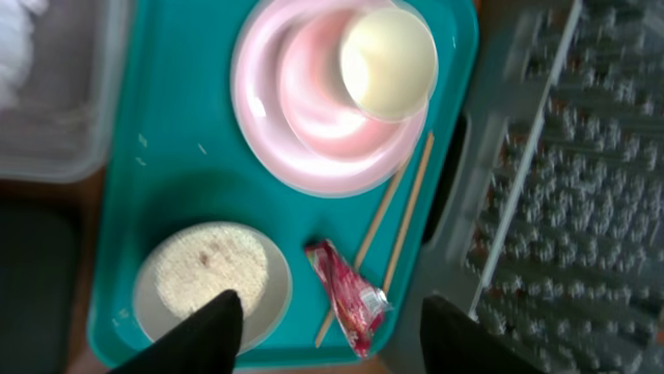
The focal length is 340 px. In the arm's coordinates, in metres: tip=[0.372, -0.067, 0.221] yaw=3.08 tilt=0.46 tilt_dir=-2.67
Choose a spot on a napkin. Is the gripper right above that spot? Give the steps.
Napkin: at (19, 47)
Spot straight below the gripper: (232, 172)
Error right in the image ~ -0.132 m
Error up in the image ~ 0.092 m
Image right, in the arm's axes = (cos(yaw), sin(yaw)) = (cos(3.08), sin(3.08)) = (-0.998, 0.062)
Image up, in the arm's axes = (-sin(yaw), cos(yaw)) = (-0.062, -0.998)
Move = error right * image right + error up * image up = -0.132 * (-0.998, 0.062) + 0.092 * (-0.062, -0.998) = (0.126, -0.100) m
Goal = tip + move = (0.372, -0.067) + (0.126, -0.100) = (0.498, -0.167) m
Distance to move = sqrt(0.126**2 + (-0.100)**2) = 0.161 m
Lined up (within 0.02 m)? 0.161 >= 0.02, so no
